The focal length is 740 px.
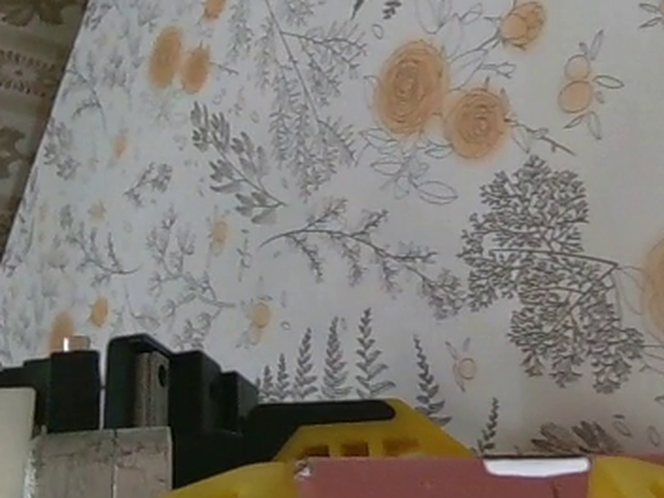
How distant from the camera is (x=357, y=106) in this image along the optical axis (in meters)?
0.323

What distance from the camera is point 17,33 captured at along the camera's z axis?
0.624 metres

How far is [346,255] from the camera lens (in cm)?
31.7

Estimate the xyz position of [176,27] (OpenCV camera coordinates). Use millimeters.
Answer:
(-94, -135, 458)

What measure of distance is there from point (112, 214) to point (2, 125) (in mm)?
228

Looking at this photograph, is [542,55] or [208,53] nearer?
[542,55]

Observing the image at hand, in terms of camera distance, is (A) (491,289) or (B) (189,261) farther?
(B) (189,261)

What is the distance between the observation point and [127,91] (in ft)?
1.626

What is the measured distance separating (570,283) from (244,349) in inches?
7.10

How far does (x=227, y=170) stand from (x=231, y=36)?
0.077 m

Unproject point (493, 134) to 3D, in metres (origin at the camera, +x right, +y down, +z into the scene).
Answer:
(0.059, -0.042, 0.264)

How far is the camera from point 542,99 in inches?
9.82

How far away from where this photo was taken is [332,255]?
323 mm

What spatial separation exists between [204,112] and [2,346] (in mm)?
292

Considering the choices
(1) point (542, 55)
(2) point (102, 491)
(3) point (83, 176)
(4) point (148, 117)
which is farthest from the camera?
(3) point (83, 176)

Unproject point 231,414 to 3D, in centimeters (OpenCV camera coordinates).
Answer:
(-3.0, 5.0, 23.2)

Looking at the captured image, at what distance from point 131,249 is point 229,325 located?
11.7cm

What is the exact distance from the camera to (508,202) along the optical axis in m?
0.256

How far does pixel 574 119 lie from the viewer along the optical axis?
0.783 feet

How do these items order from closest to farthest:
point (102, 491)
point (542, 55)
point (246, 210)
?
point (102, 491) → point (542, 55) → point (246, 210)

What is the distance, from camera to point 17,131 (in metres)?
0.661

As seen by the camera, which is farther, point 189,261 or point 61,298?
point 61,298

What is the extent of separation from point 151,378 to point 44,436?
0.240ft
